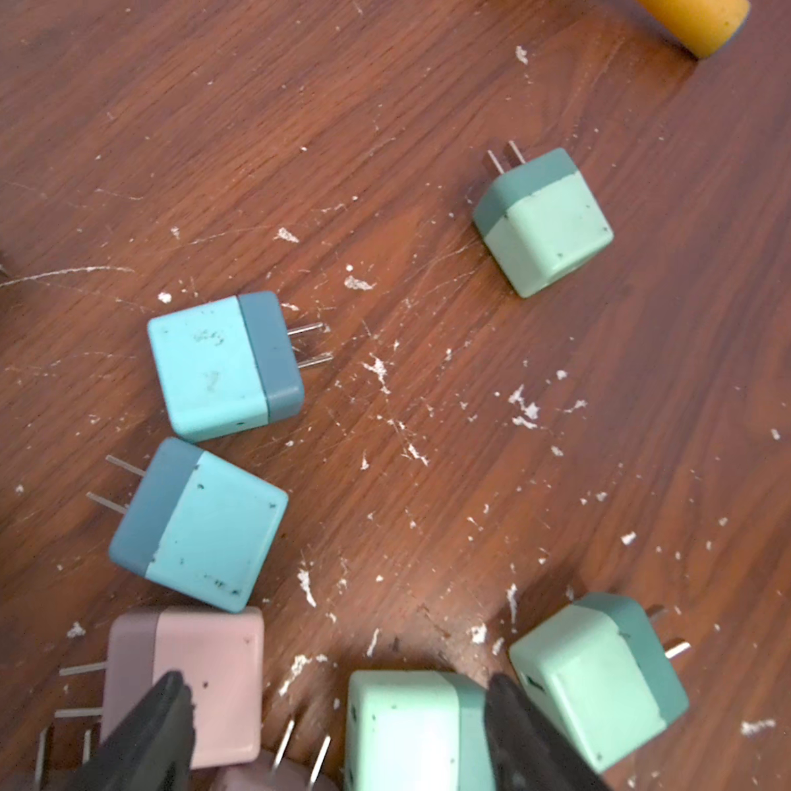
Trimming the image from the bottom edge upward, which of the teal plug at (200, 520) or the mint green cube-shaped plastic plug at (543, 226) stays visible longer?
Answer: the mint green cube-shaped plastic plug
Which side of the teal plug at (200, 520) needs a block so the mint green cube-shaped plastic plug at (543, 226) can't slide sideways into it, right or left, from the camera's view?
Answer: right
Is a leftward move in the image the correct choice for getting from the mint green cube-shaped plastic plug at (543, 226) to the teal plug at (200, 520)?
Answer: yes
